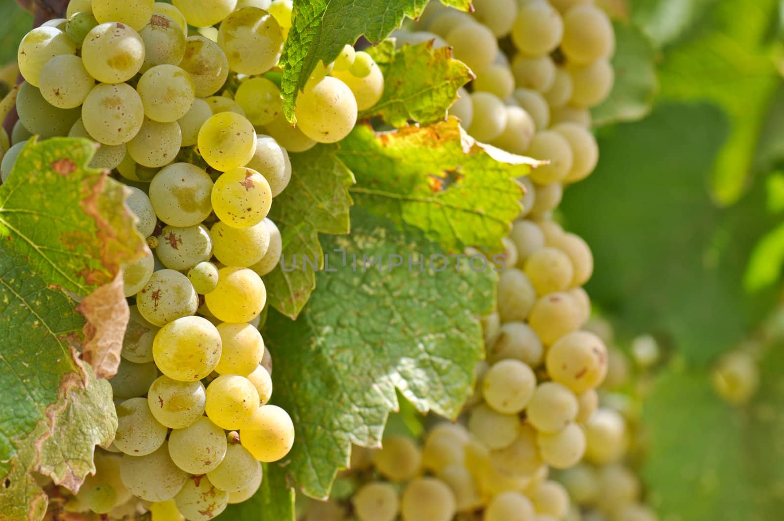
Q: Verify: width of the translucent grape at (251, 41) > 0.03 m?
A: No
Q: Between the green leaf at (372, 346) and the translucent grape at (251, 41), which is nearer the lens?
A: The translucent grape
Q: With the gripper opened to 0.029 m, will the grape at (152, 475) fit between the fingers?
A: Yes
